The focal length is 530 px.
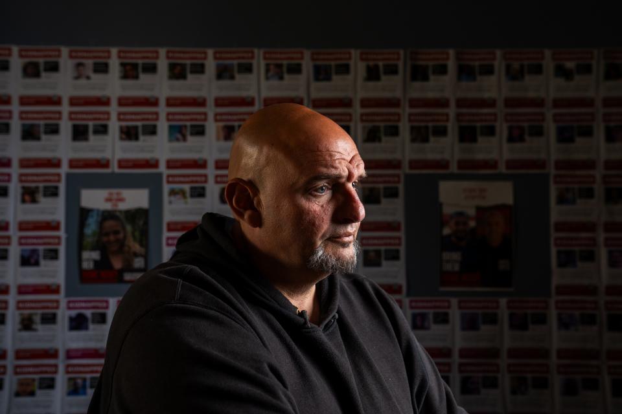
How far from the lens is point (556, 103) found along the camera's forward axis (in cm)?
220

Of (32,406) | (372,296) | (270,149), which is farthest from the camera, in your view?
(32,406)

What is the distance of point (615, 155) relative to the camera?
2189 mm

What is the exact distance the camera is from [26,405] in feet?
6.98

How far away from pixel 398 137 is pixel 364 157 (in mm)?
163

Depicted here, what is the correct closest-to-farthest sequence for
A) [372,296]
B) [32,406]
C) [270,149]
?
1. [270,149]
2. [372,296]
3. [32,406]

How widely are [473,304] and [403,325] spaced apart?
1056 mm

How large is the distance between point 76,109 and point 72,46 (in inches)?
10.2

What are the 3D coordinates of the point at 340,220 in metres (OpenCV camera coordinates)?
(0.06, 0.03, 1.05)

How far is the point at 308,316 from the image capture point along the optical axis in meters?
1.06

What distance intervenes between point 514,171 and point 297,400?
1.63 m

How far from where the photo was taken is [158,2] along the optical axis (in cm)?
219

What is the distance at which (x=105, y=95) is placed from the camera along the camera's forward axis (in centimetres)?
218

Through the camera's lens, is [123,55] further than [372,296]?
Yes

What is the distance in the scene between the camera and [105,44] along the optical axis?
7.17 feet

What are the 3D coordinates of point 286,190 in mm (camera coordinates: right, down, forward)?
(-48, -32, 1040)

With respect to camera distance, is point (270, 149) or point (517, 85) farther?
point (517, 85)

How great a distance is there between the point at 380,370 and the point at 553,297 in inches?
53.9

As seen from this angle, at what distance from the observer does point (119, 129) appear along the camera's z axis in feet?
7.18

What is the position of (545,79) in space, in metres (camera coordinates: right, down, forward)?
(0.97, -0.53, 2.20)

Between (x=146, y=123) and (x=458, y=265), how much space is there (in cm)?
142

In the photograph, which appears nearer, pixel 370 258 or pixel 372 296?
pixel 372 296

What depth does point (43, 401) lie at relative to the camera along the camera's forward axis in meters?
2.14
